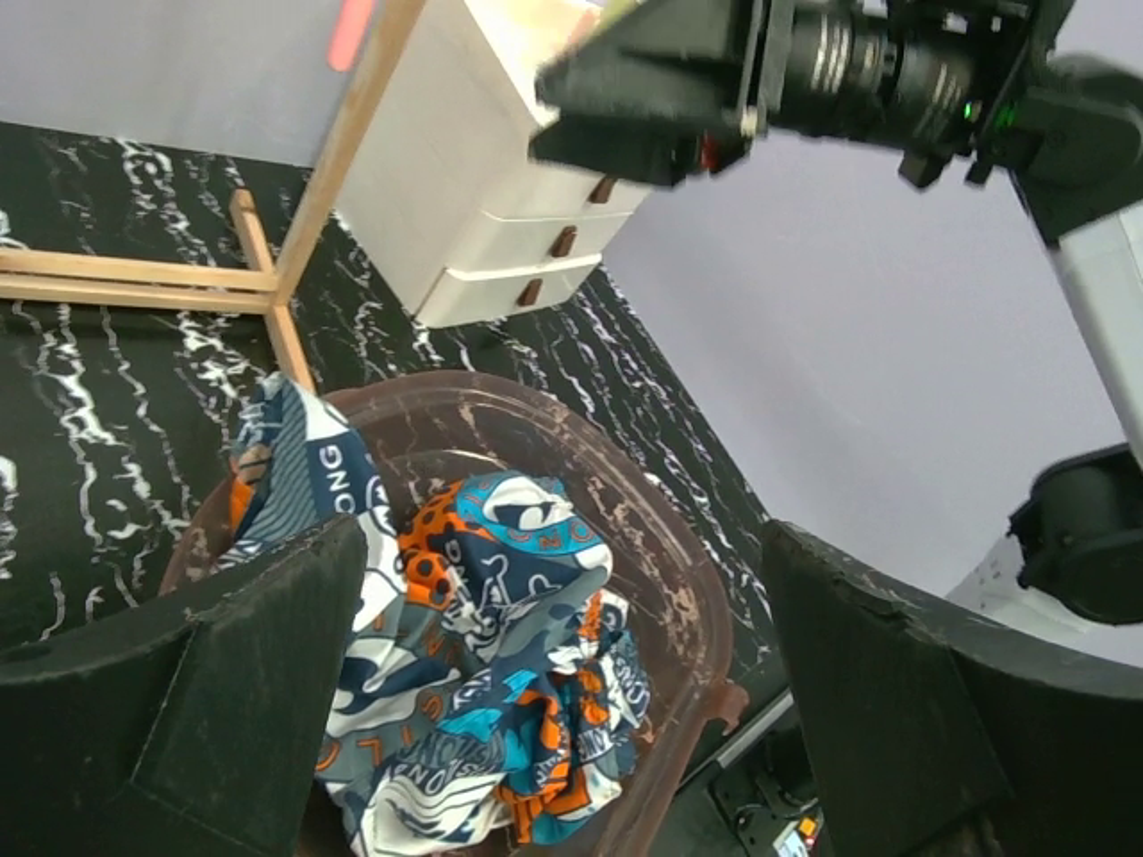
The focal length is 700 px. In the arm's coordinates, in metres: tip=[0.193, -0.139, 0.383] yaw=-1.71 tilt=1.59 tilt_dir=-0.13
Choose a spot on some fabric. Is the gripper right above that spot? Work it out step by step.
Fabric: pixel (490, 704)
Where the gripper would land: (191, 840)
Error right in the image: about 0.110 m
Error up in the image: about 0.059 m
Image right, in the arm's axes = (cos(yaw), sin(yaw)) = (cos(-1.71), sin(-1.71)) = (-0.139, -0.990)
Image up, in the arm's axes = (-sin(yaw), cos(yaw)) = (0.990, -0.139)
Move = error right * image right + error up * image up = 0.110 * (-0.139, -0.990) + 0.059 * (0.990, -0.139) = (0.043, -0.117) m
New position = tip + move = (0.193, -0.139) + (0.043, -0.117) = (0.236, -0.256) m
Distance to move = sqrt(0.043^2 + (-0.117)^2) = 0.125 m
Lined up (within 0.02 m)? 0.125 >= 0.02, so no
